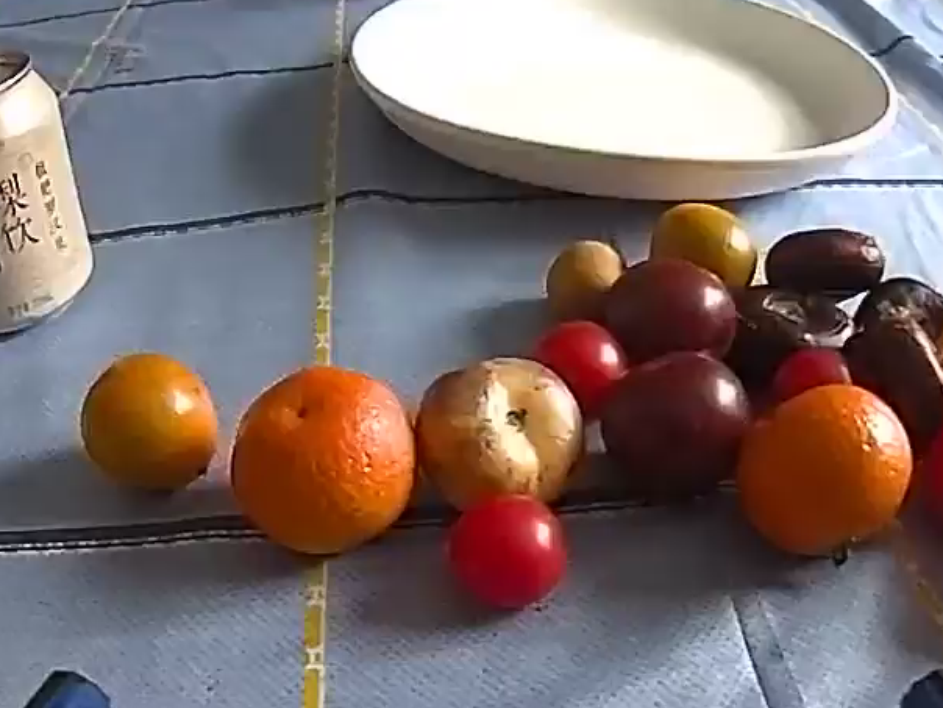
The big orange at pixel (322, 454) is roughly 0.044 m across.
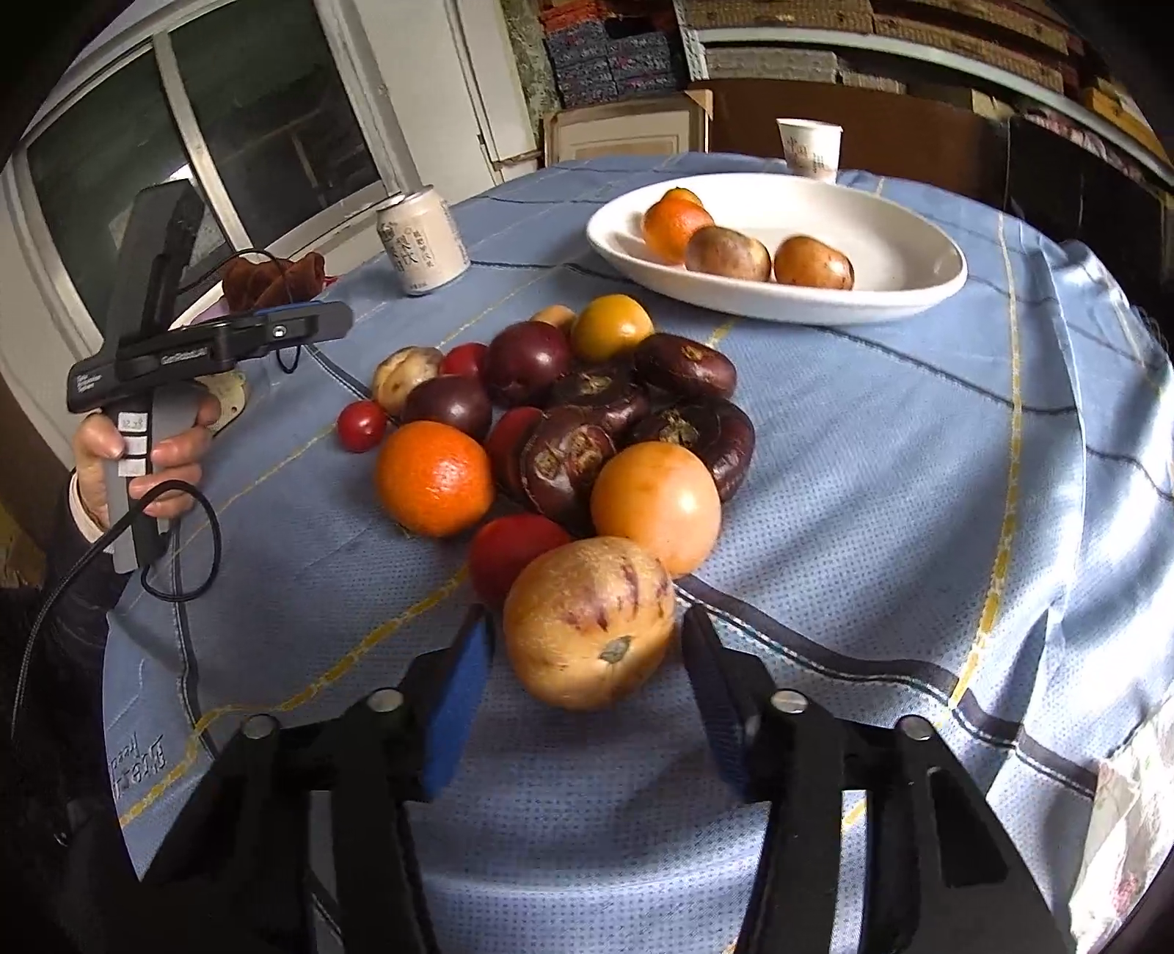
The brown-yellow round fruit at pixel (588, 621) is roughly 0.042 m across.
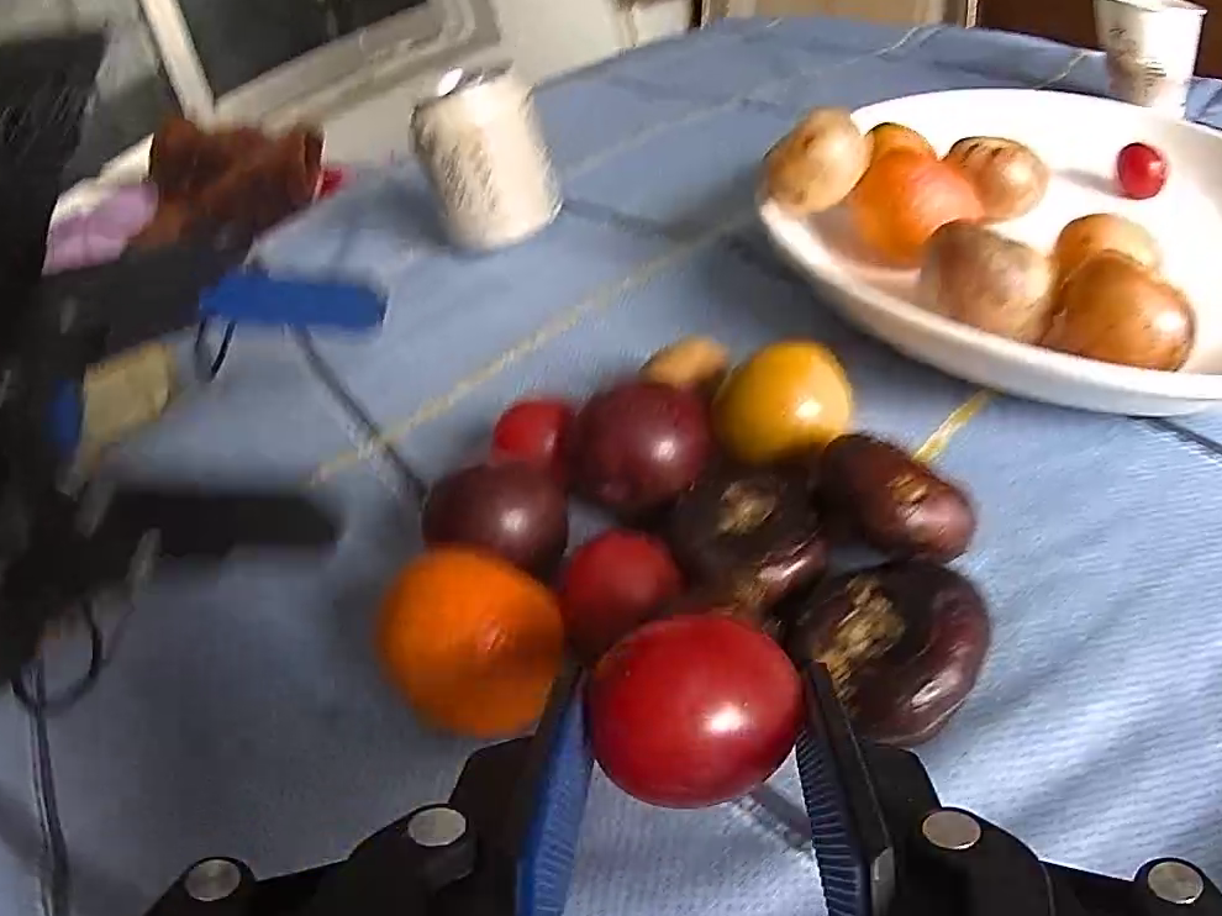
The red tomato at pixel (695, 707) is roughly 0.031 m across.
